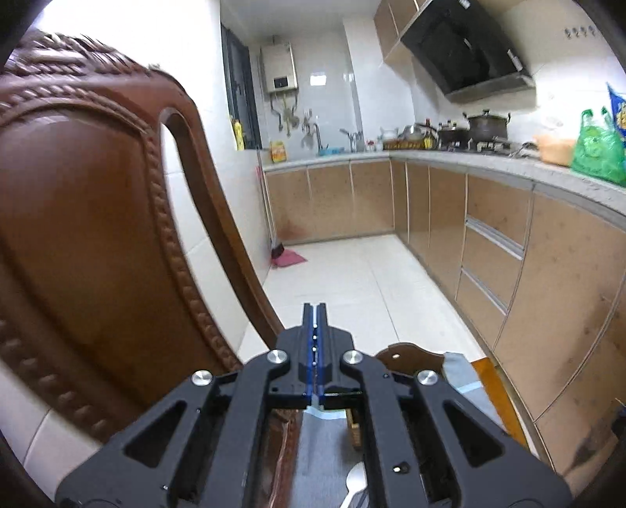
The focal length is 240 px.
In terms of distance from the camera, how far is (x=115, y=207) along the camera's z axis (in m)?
0.133

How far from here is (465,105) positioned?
4.265 feet

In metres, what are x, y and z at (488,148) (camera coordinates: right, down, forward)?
(0.913, -0.521, 0.929)

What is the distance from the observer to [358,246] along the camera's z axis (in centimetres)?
206.7

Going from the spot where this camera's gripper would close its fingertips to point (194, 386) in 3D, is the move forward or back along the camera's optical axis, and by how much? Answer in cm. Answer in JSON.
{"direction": "back", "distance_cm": 7.0}

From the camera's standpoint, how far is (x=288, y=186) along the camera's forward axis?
2.089 meters

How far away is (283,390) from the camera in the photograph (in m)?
0.067

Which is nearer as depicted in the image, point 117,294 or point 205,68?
point 117,294

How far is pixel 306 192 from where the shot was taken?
2.103m

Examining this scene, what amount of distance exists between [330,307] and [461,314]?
2.403ft

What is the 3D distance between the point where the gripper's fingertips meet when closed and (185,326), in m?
0.124

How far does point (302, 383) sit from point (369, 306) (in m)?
1.303

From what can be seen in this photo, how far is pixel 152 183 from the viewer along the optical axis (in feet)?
0.577

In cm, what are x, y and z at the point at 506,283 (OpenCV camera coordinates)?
(69.8, 12.9, 65.9)

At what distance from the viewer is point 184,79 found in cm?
73.9

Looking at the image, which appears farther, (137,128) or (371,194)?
(371,194)

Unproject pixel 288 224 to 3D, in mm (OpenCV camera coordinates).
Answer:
(-233, -224, 2234)

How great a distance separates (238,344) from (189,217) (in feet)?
2.197

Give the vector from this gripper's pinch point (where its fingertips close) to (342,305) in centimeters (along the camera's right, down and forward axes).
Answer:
(16.2, 29.3, 121.5)

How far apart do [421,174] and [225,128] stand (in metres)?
1.226

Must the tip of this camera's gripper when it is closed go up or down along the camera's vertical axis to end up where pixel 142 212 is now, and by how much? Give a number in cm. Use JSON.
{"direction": "up", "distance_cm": 6.5}

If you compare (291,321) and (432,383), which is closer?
(432,383)

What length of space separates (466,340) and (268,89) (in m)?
2.675

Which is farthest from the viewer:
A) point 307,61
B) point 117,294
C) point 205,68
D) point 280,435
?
point 307,61

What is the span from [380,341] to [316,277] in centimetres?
74.9

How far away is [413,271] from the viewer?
1557 millimetres

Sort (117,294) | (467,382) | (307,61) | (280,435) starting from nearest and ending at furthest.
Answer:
(117,294) → (280,435) → (467,382) → (307,61)
